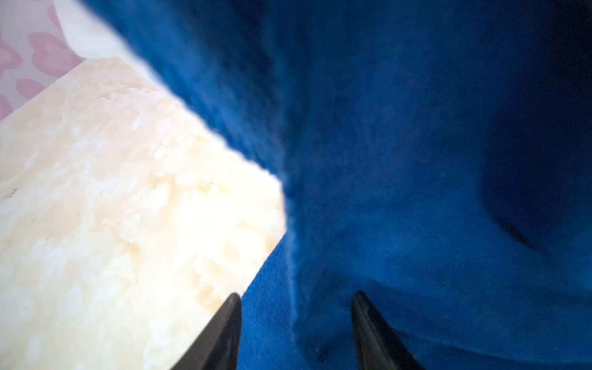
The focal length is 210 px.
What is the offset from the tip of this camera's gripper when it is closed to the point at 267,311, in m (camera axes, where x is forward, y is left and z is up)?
(0.038, 0.016, -0.025)

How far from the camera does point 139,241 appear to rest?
174 millimetres

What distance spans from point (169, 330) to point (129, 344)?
0.095 ft

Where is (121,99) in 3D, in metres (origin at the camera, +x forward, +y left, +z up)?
(0.272, 0.227, 0.106)

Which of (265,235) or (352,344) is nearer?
(352,344)

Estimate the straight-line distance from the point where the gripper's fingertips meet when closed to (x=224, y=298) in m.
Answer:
0.070

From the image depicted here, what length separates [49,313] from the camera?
16.0cm

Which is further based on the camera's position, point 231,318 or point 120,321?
point 120,321

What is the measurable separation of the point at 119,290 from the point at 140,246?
0.031 metres

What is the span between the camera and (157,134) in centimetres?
22.9

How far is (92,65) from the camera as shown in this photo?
1.086ft

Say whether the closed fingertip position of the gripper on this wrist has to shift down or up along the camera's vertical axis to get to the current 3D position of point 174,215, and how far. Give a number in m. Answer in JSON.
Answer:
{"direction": "up", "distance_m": 0.027}

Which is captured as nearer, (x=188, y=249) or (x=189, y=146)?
(x=188, y=249)

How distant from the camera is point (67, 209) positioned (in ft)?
0.667

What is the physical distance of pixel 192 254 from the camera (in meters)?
0.160

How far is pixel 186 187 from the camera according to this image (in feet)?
0.621

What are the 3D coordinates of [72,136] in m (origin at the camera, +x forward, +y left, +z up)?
(0.255, 0.273, 0.057)

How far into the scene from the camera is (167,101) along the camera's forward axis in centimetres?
25.2

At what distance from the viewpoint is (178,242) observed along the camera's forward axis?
0.546ft

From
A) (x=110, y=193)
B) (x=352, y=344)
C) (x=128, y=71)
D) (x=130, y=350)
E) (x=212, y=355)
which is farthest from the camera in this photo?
(x=128, y=71)

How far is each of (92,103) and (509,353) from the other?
45.9 centimetres

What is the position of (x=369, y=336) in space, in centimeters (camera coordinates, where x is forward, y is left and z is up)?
(7.1, -2.6, -4.8)

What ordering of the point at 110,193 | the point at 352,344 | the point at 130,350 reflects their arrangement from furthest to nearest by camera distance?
the point at 110,193 → the point at 130,350 → the point at 352,344

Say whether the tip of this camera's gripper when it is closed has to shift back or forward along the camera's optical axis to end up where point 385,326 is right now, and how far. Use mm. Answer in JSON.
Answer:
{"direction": "back", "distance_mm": 23}

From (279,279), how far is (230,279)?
0.036 metres

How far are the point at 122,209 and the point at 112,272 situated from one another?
0.174 ft

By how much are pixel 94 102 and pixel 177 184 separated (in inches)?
8.28
